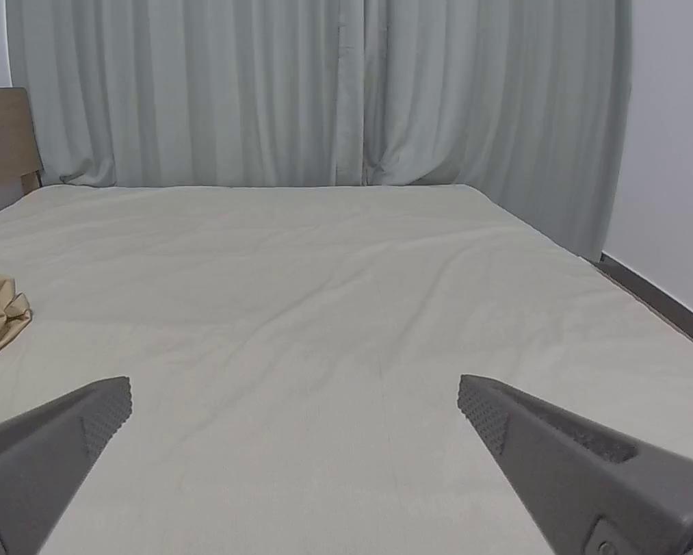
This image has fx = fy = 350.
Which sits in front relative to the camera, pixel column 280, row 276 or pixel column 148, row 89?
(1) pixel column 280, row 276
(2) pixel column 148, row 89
1
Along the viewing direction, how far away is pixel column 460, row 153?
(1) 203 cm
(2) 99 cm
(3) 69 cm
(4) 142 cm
4
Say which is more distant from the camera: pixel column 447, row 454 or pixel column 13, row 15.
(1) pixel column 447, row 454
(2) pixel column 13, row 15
2
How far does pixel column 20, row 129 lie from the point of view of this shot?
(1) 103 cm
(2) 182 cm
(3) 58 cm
1
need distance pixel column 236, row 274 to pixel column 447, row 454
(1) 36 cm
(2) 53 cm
2
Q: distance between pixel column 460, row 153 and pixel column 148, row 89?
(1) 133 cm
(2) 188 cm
1
